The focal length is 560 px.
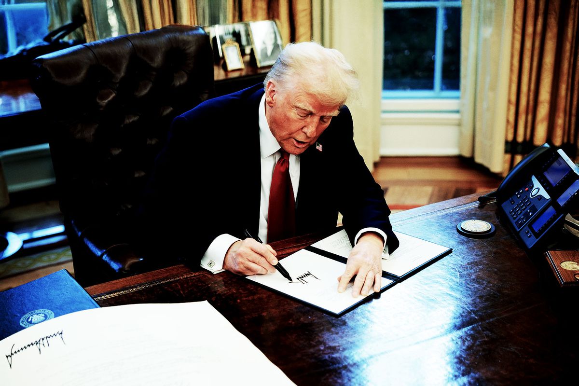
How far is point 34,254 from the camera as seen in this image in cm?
314

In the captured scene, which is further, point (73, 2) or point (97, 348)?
point (73, 2)

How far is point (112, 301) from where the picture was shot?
121 cm

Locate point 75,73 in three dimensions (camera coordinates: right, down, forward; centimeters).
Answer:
(-67, -37, 176)

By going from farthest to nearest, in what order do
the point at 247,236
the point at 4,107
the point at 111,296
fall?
the point at 4,107, the point at 247,236, the point at 111,296

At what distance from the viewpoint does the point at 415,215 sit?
1673mm

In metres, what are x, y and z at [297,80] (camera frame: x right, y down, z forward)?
(0.02, -0.30, 1.52)

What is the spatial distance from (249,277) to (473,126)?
3220 millimetres

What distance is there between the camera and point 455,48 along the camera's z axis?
4375 mm

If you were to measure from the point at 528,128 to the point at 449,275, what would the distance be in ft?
9.66

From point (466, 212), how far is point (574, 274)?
477 millimetres

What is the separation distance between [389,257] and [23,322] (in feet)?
2.76

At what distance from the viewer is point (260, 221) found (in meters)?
1.81

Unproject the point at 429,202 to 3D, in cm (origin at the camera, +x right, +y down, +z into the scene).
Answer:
(90, 6, 364)

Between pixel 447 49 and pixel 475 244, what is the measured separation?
326 cm

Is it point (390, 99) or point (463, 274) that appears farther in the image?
point (390, 99)

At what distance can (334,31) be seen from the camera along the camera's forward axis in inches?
149

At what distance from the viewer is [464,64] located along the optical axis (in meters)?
3.99

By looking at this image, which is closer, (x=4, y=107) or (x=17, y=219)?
(x=4, y=107)

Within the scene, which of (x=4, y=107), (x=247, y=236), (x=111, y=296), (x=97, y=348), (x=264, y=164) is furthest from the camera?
(x=4, y=107)

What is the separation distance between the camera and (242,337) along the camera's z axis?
3.52 ft

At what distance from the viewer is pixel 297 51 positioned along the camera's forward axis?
1.53 metres

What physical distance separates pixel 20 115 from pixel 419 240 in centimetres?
172
